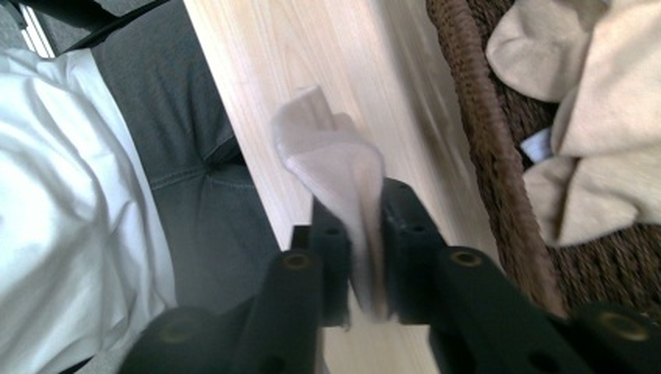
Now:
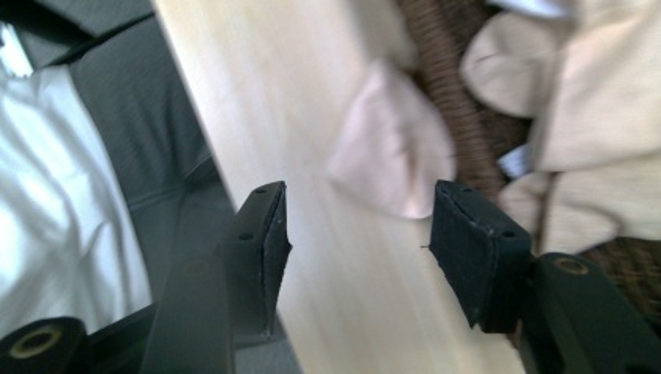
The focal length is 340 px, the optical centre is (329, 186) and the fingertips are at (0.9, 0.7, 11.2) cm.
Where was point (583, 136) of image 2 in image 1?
[607, 121]
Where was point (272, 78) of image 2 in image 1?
[291, 62]
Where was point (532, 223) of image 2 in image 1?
[550, 208]
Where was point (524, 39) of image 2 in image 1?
[551, 20]
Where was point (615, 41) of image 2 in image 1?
[647, 22]
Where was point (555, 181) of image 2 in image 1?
[577, 166]
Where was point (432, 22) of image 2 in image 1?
[457, 6]
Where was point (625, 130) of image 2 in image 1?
[653, 115]
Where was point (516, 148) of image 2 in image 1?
[538, 133]
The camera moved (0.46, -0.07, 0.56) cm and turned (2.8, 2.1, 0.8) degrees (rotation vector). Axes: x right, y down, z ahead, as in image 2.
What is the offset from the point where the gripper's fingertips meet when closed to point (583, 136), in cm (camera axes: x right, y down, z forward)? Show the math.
Same point in image 1: (607, 121)
Lens distortion: small
Without the rotation = (607, 121) rotated by (-2.8, -2.1, -0.8) degrees = (584, 136)
Shift in x = 584 − 583 = 1 px, too small to triangulate
Depth by eye ≈ 18.6 cm
Right of the camera = (x − centre x) × depth / focal length = (583 − 329) × 18.6 / 340 = 13.9 cm
Down from the camera = (y − centre y) × depth / focal length = (136 − 186) × 18.6 / 340 = -2.7 cm
From the fingertips = (right, down, depth) − fingertips = (13.9, -2.7, 18.6) − (0.9, 0.7, 11.2) = (13.0, -3.4, 7.4) cm
Between the fingers? no
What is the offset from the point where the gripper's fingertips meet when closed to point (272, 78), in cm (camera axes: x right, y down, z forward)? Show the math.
Same point in image 1: (291, 62)
Lens distortion: small
Without the rotation = (291, 62) rotated by (-2.8, -2.1, -0.8) degrees = (277, 81)
Shift in x = 277 − 272 = 5 px, too small to triangulate
Depth by eye ≈ 26.0 cm
Right of the camera = (x − centre x) × depth / focal length = (272 − 329) × 26.0 / 340 = -4.4 cm
Down from the camera = (y − centre y) × depth / focal length = (78 − 186) × 26.0 / 340 = -8.3 cm
From the fingertips = (right, down, depth) − fingertips = (-4.4, -8.3, 26.0) − (0.9, 0.7, 11.2) = (-5.3, -9.0, 14.8) cm
Between the fingers? no
